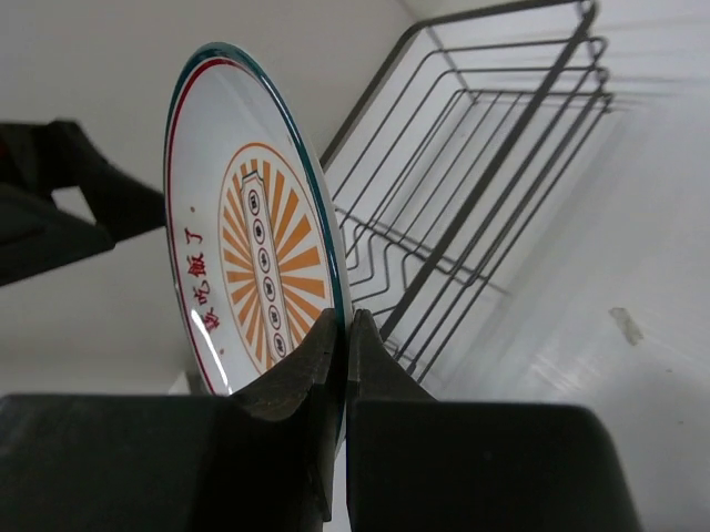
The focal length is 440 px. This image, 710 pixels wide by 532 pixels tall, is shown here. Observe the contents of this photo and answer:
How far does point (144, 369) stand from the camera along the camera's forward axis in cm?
74.4

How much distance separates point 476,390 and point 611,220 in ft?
0.57

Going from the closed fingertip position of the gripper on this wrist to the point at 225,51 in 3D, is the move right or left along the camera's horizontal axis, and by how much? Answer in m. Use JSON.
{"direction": "left", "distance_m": 0.046}

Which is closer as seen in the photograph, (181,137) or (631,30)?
(181,137)

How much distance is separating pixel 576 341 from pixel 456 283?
0.13 m

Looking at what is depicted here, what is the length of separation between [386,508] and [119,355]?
2.658 ft

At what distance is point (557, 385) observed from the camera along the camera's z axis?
31.6cm

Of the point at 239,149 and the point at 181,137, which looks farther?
the point at 181,137

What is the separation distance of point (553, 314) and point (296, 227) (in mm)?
248

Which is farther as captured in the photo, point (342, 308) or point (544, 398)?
point (544, 398)

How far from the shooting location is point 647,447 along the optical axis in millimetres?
261

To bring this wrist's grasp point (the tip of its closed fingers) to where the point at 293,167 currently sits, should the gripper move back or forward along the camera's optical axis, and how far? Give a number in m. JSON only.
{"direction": "forward", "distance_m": 0.019}

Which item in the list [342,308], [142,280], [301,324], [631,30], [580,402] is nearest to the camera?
[342,308]

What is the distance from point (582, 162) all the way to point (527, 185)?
0.05 meters

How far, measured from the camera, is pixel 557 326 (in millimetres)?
336

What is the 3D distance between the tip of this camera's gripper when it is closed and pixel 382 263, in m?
0.38

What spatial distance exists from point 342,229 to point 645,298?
388 millimetres

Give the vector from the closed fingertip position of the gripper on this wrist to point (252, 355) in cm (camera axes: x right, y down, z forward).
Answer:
(-5.5, 3.1, 8.8)

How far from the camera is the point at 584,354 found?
1.026 ft

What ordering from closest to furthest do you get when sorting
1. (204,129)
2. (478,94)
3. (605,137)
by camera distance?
(204,129)
(605,137)
(478,94)

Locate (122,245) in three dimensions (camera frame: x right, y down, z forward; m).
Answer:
(-0.367, -0.026, 0.656)

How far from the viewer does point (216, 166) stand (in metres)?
0.22

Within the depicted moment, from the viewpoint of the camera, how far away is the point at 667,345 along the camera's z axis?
0.910 ft

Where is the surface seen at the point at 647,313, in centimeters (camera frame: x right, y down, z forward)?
(19.3, 3.4, 29.5)

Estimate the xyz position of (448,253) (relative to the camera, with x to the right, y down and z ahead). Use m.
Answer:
(0.088, -0.010, 0.454)

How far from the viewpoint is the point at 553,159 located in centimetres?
41.0

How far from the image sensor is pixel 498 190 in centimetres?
44.2
